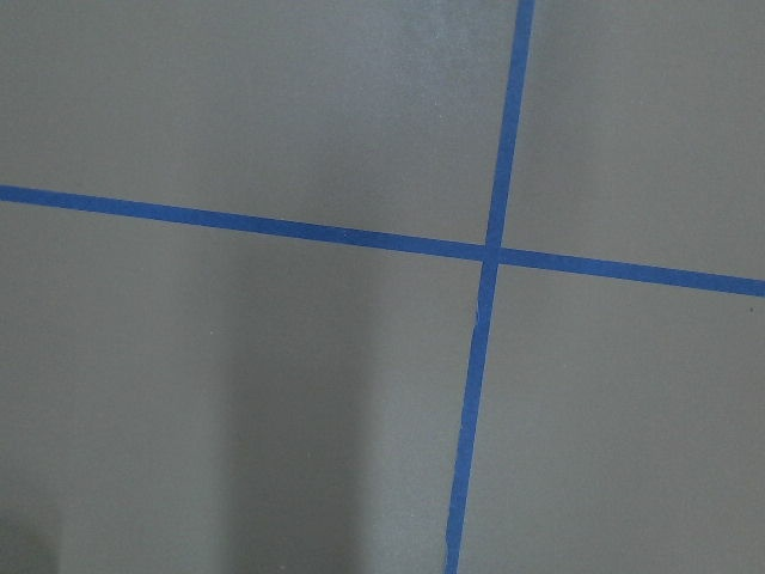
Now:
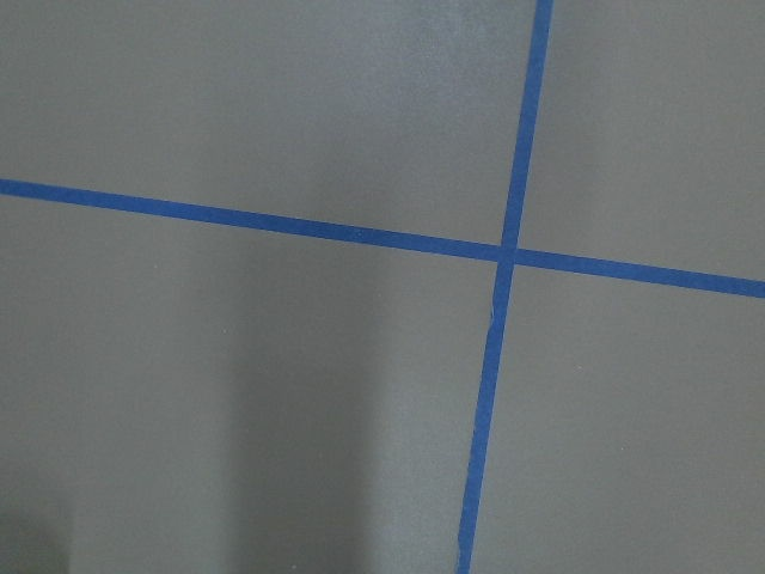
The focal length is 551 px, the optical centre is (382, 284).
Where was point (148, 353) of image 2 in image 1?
[137, 355]
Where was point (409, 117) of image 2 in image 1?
[393, 119]
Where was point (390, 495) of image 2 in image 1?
[378, 494]
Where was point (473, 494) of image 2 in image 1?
[461, 492]
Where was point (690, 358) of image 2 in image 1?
[675, 355]
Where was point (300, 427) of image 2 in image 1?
[288, 427]
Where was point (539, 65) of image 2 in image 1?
[522, 65]
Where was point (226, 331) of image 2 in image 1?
[214, 333]
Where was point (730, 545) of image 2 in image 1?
[718, 542]
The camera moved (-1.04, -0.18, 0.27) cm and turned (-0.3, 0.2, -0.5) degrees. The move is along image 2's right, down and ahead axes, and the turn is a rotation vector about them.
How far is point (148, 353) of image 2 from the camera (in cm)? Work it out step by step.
In image 1: (137, 355)
Lens distortion: small
Without the rotation = (137, 355) rotated by (0.3, -0.2, 0.5) degrees = (134, 350)
Parallax in x = 134 - 148 = -14 px
Pixels from centre = 134 - 382 = -248 px
Depth = (focal length * move right - pixels from centre * move ahead) / parallax = (551 * (-1.04) - (-248) * 0.27) / (-14) = (-573.04 - (-66.96)) / (-14) = -506.08 / (-14) = 36.1 cm
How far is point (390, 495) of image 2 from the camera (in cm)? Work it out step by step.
In image 1: (378, 494)
Lens distortion: small
Without the rotation = (378, 494) rotated by (0.3, -0.2, 0.5) degrees = (374, 491)
Parallax in x = 374 - 390 = -16 px
Pixels from centre = 374 - 382 = -8 px
Depth = (focal length * move right - pixels from centre * move ahead) / parallax = (551 * (-1.04) - (-8) * 0.27) / (-16) = (-573.04 - (-2.16)) / (-16) = -570.88 / (-16) = 35.7 cm
